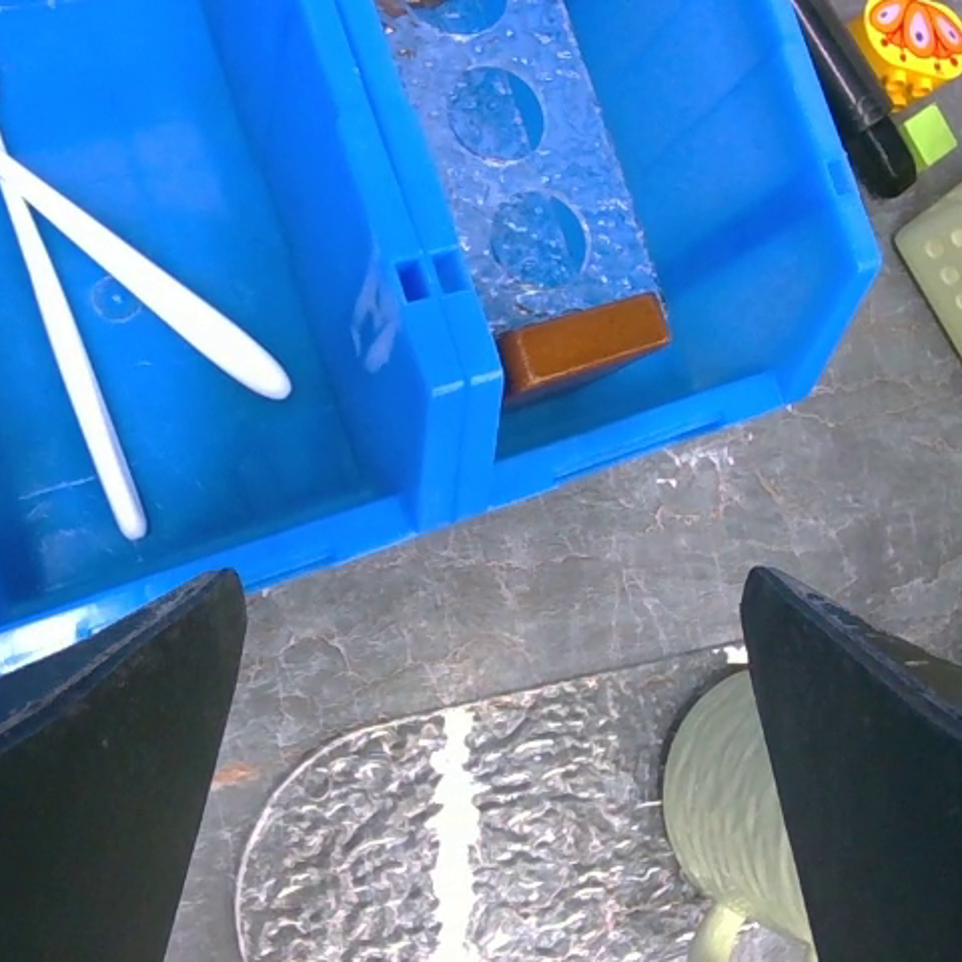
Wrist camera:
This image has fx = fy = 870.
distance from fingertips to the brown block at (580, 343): 14.4 cm
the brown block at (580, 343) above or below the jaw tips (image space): above
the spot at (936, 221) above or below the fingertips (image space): above
